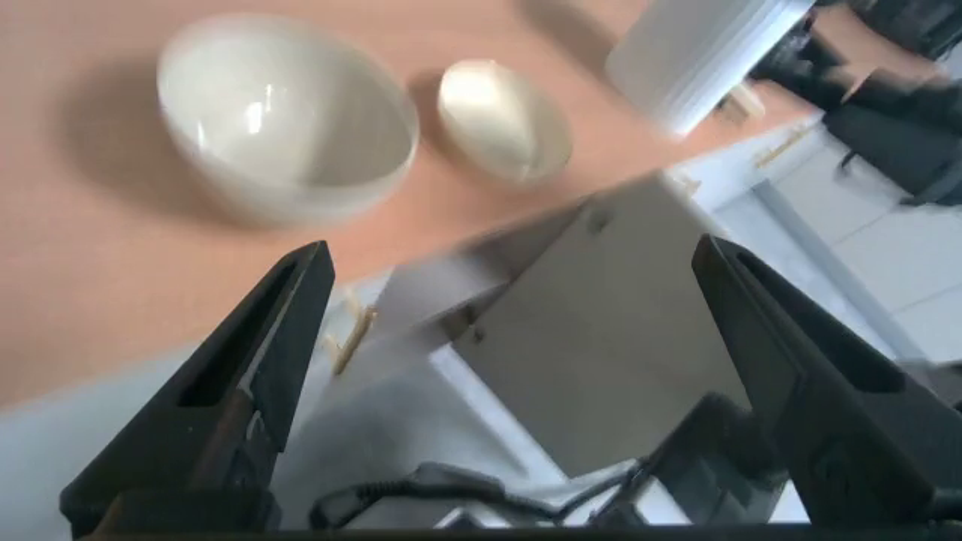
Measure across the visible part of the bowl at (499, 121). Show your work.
Physical size ≈ 13.3 cm
Opposite edges: (442, 78), (562, 168)
Size in pixels = sqrt((562 - 442)^2 + (168 - 78)^2) = 150 px
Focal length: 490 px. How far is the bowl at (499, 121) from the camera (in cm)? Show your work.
Distance from the camera = focal length * physical size / size in pixels = 490 * 13.3 / 150 = 43.4 cm
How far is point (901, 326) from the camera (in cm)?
198.5
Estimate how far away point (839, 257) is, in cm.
206.3
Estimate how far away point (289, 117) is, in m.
0.334
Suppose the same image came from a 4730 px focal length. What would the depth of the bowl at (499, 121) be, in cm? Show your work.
Distance from the camera = focal length * physical size / size in pixels = 4730 * 13.3 / 150 = 419.4 cm
